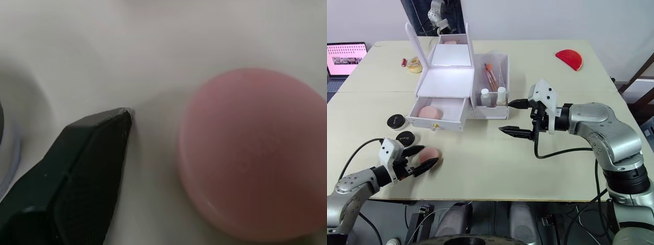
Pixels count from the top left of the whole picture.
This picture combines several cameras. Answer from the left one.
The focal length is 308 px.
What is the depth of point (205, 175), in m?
0.084
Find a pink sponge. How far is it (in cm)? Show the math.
Location: (263, 152)
Endpoints: (265, 69), (265, 241)
Size in pixels = 241 - 69 = 172 px
Actual size ≈ 4.9 cm
Depth = focal length × actual size / size in pixels = 308 × 4.9 / 172 = 8.8 cm
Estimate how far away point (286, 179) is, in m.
0.082
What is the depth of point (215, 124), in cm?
9.0
